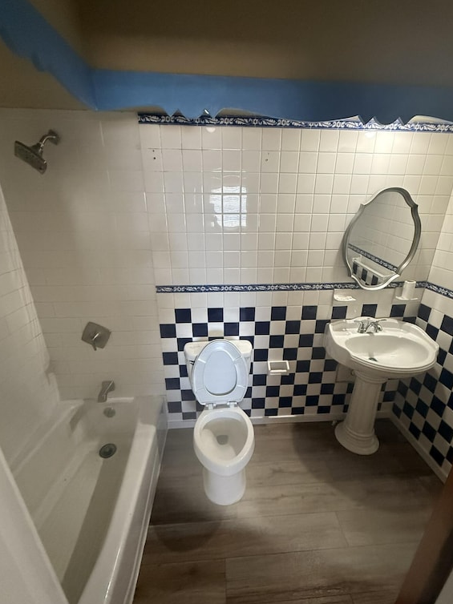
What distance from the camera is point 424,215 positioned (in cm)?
146

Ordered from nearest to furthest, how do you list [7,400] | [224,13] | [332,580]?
[224,13], [332,580], [7,400]

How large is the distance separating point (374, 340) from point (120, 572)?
1561 mm

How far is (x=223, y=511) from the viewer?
1.32 metres

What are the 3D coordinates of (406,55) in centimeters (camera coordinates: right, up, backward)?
(48, 66, -75)

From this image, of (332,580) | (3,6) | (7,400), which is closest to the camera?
(3,6)

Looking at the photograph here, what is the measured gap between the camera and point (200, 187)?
1365 mm

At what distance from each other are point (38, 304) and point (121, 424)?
2.75ft

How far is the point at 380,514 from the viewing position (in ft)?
4.19

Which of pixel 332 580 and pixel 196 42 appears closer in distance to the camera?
pixel 196 42

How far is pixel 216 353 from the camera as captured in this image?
147cm

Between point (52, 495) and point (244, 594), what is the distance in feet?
3.29

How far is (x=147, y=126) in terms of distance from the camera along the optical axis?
1283mm

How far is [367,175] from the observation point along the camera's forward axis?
4.55 feet

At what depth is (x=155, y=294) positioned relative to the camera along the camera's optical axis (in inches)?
60.2

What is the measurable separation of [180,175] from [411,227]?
125 centimetres

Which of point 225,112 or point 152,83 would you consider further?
point 225,112

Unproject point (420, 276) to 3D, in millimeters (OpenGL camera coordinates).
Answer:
(1133, 142, -1554)

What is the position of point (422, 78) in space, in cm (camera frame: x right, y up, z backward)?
(55, 62, -77)

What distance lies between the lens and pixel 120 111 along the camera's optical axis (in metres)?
1.26

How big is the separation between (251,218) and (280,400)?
1169 mm

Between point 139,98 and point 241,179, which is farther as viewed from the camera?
point 241,179

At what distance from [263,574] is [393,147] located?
2031 millimetres
